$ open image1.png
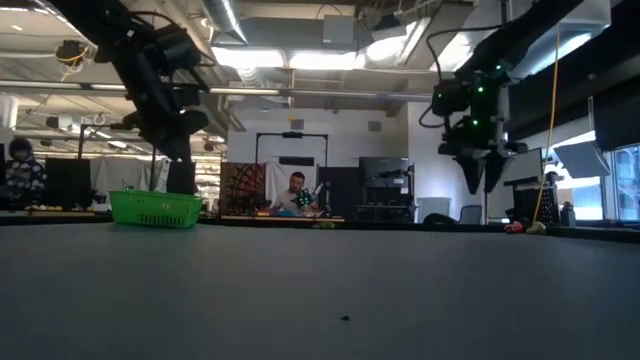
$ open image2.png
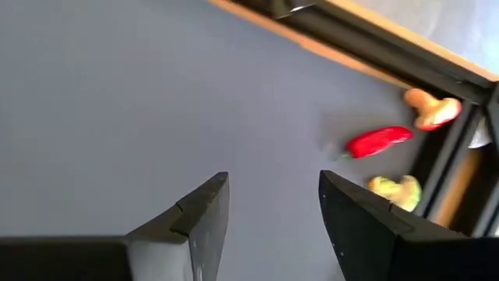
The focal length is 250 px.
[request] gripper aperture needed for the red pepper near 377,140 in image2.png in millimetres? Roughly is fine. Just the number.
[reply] 17
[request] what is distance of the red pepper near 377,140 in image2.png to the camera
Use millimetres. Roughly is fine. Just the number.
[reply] 184
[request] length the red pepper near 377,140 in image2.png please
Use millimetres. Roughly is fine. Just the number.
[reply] 52
